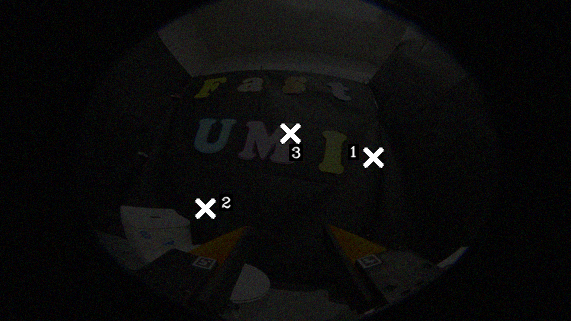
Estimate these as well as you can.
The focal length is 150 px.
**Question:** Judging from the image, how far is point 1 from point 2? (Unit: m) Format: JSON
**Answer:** {"result_m": 1.130}

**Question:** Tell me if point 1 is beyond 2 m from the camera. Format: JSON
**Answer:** {"result": false}

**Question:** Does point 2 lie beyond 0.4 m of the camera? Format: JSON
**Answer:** {"result": true}

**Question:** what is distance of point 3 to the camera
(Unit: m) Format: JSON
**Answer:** {"result_m": 0.893}

